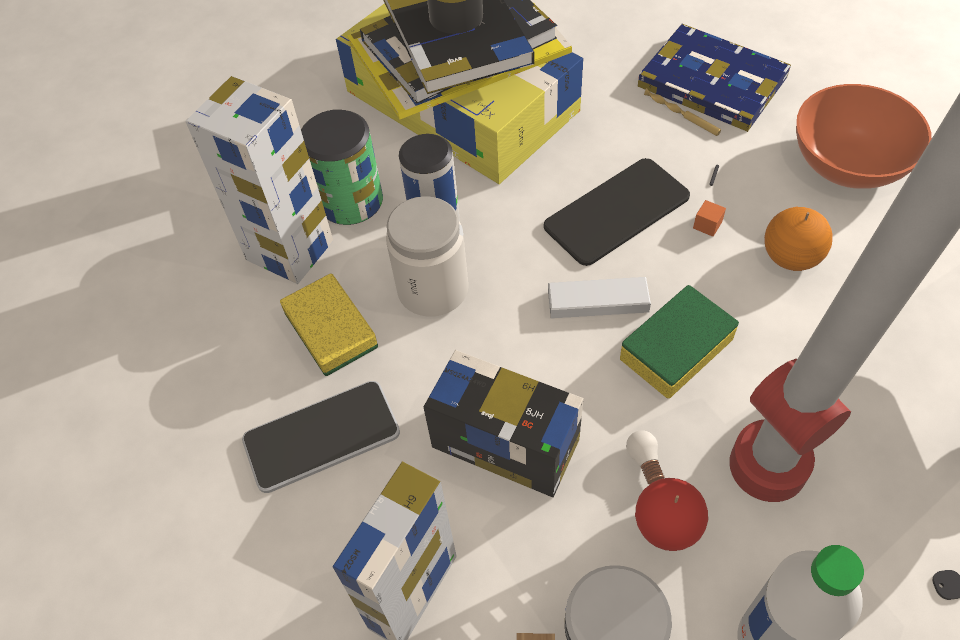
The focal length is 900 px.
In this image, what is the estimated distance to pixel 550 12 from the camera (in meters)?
1.190

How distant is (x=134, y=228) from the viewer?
3.338 feet

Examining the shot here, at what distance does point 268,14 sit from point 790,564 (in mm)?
969

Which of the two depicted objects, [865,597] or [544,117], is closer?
[865,597]

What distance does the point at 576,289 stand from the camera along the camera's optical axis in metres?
0.919

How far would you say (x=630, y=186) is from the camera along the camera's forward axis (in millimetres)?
1005

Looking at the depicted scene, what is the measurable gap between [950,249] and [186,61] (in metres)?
0.943

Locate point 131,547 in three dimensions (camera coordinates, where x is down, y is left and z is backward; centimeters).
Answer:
(20.5, 31.4, -80.9)

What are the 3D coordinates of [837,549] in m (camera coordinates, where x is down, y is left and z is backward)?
(0.151, -0.235, -0.590)

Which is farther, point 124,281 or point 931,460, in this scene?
point 124,281

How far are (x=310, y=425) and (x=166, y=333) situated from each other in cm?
20.1

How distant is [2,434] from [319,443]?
317 millimetres

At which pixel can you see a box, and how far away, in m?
[262,176], 0.828 m

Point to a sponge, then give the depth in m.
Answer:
[329,324], 0.902 m

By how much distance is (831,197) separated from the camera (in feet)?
3.257

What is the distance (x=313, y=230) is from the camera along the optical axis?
0.946m

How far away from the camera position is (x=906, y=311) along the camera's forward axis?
90.6 centimetres

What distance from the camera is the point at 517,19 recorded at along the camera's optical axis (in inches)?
40.03

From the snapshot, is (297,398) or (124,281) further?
(124,281)
